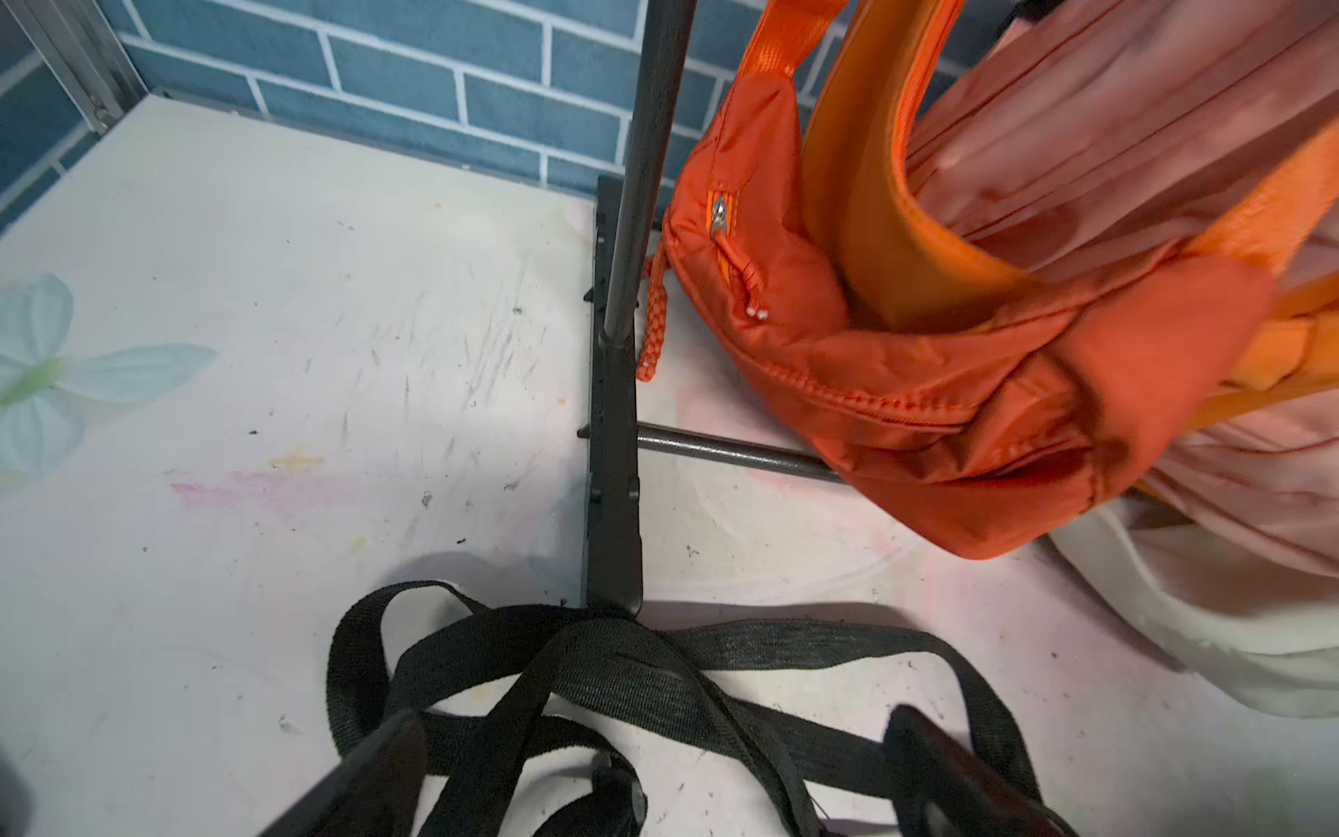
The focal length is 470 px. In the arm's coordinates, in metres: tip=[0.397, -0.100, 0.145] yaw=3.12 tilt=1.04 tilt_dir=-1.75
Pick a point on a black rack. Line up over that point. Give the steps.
Black rack: at (607, 547)
Going straight down, the gripper lands at: (578, 735)
Gap right in the image ≈ 0.004 m
Gap up in the image ≈ 0.071 m
Image right, in the arm's axes = (cos(yaw), sin(yaw)) = (cos(3.12), sin(3.12)) = (-1.000, 0.022)
Image up, in the arm's axes = (-sin(yaw), cos(yaw)) = (-0.022, -1.000)
Move = gap right × image right + gap up × image up = 0.004 × (-1.000, 0.022) + 0.071 × (-0.022, -1.000) = (-0.006, -0.071) m
Goal = tip + move = (0.397, -0.100) + (-0.006, -0.071) = (0.391, -0.171) m
Length of the move = √((-0.006)² + (-0.071)²) = 0.071 m
Lined up before moving (within 0.02 m)? 0.071 ≥ 0.02, so no
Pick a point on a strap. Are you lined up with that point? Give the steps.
Strap: at (625, 669)
Going straight down, the gripper lands at: (578, 735)
Gap right in the image ≈ 0.018 m
Gap up in the image ≈ 0.024 m
Image right, in the arm's axes = (cos(yaw), sin(yaw)) = (cos(3.12), sin(3.12)) = (-1.000, 0.022)
Image up, in the arm's axes = (-sin(yaw), cos(yaw)) = (-0.022, -1.000)
Move = gap right × image right + gap up × image up = 0.018 × (-1.000, 0.022) + 0.024 × (-0.022, -1.000) = (-0.019, -0.024) m
Goal = tip + move = (0.397, -0.100) + (-0.019, -0.024) = (0.378, -0.124) m
Length of the move = √((-0.019)² + (-0.024)²) = 0.031 m
Lined up (within 0.02 m)? 0.031 ≥ 0.02, so no
